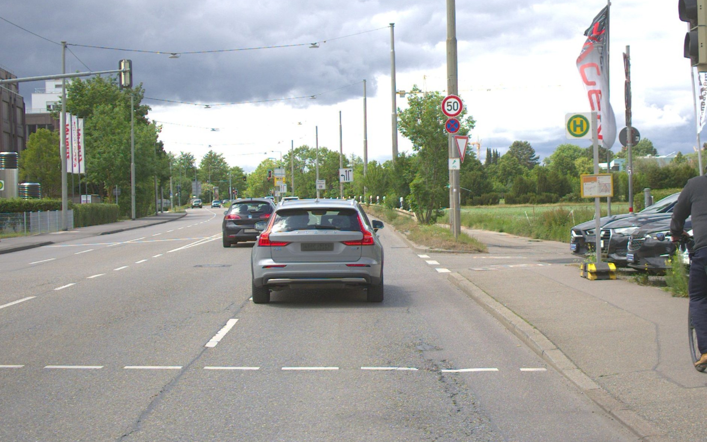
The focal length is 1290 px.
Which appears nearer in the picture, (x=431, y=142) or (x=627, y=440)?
(x=627, y=440)

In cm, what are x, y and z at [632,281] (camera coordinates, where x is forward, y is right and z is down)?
(1946, 422, 91)

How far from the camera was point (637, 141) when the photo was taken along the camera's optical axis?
2563 centimetres

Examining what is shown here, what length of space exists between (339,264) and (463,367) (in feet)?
16.7

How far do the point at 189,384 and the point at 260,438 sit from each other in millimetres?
2516

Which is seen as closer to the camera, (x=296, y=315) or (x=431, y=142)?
(x=296, y=315)

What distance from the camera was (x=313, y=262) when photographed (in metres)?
16.8

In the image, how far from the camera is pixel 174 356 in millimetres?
12463

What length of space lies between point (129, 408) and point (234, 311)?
26.7 feet

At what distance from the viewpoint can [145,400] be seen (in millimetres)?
9767

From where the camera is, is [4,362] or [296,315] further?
[296,315]

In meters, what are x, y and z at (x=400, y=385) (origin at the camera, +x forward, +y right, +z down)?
(10.68, 0.39, 1.35)

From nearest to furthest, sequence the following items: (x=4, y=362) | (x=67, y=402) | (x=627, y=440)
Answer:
1. (x=627, y=440)
2. (x=67, y=402)
3. (x=4, y=362)

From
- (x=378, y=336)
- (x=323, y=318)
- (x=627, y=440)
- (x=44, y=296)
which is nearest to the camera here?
(x=627, y=440)

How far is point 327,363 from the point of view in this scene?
1206cm

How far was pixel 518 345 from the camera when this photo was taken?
1333 centimetres

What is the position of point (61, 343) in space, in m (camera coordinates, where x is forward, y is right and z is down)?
(13.62, -3.09, 1.29)

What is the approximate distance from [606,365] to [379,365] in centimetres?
209

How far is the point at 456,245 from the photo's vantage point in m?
34.0

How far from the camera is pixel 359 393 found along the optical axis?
10238 millimetres

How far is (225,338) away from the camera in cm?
1421

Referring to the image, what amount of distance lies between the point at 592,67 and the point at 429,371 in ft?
45.2

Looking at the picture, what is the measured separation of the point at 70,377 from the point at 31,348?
2.38 metres
